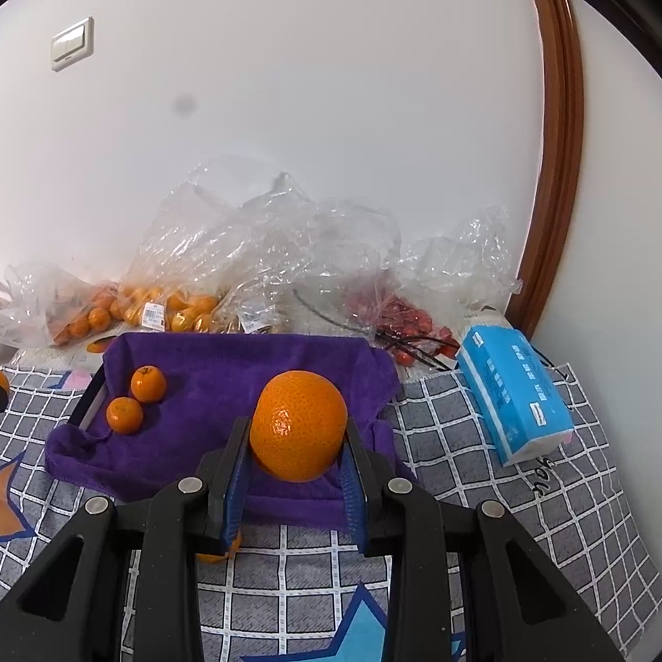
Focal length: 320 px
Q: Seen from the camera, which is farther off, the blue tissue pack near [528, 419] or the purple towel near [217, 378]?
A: The purple towel
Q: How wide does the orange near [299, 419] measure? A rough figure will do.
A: 3 cm
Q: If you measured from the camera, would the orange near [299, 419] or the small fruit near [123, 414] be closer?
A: The orange
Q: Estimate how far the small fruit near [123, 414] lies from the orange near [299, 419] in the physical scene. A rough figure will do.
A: 27 cm
